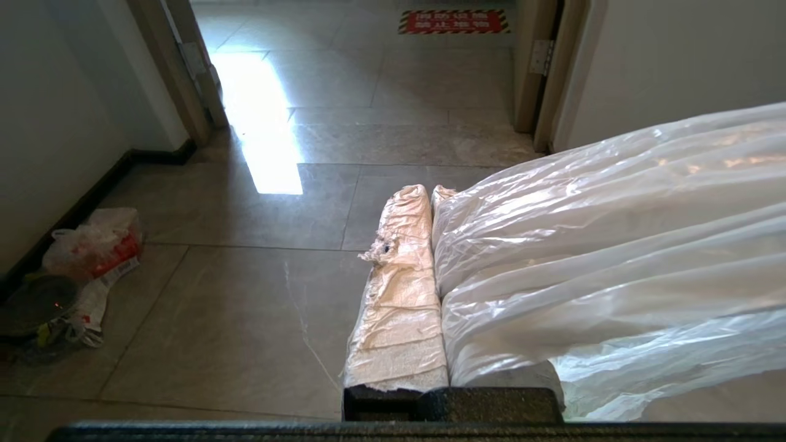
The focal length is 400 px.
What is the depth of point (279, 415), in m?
0.719
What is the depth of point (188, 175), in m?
1.267
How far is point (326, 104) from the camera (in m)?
1.582
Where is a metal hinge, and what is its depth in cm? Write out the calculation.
Pixel: (544, 45)
Endpoints: (538, 73), (544, 40)
Size in the image = √((544 − 538)² + (73 − 40)²) = 34 px
Physical size ≈ 9.2 cm
Depth = focal length × physical size ÷ size in the image = 400 × 9.2 ÷ 34 = 108.2 cm
